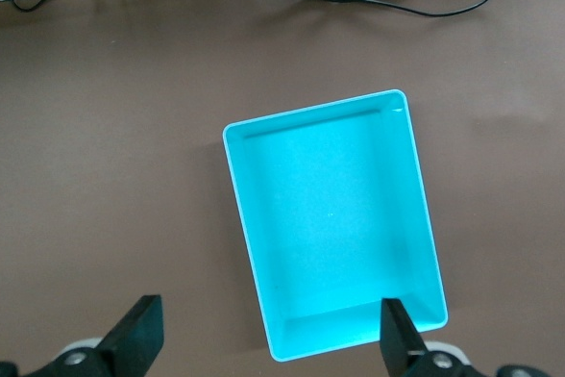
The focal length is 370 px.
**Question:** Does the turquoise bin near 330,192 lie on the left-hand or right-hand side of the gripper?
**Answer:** right

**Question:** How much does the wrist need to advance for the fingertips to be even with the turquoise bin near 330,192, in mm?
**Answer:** 418 mm

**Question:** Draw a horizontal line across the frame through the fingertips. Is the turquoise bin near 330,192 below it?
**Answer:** no

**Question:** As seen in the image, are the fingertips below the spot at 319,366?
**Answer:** no

